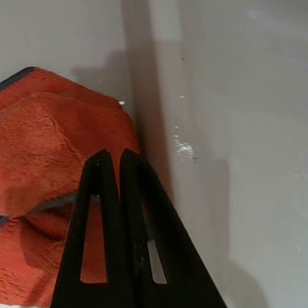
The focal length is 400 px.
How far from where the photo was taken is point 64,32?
0.858ft

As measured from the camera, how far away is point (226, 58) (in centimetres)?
30.9

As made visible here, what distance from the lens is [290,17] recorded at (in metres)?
0.334

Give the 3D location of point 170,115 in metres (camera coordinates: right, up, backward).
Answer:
(0.007, 0.019, -0.204)

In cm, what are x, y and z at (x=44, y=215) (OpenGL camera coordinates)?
(-5.6, -3.2, -19.7)

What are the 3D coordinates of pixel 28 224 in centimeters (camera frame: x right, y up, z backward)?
(-6.5, -3.6, -19.8)

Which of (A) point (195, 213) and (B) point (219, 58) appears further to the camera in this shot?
(B) point (219, 58)

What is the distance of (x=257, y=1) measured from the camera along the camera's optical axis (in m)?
0.321

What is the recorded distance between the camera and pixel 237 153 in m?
0.304

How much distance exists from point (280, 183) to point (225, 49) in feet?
0.349

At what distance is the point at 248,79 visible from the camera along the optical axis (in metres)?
0.317

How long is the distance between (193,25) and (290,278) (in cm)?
19.2

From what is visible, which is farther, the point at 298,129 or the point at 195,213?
the point at 298,129

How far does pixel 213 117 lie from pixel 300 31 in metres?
0.104

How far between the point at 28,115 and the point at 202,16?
0.548 feet

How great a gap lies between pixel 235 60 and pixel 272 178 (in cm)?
9.1

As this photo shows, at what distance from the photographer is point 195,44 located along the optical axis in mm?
296

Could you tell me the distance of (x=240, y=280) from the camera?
0.287 metres

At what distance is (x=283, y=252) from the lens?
302 millimetres

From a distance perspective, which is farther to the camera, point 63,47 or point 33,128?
point 63,47

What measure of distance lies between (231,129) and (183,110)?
0.354ft
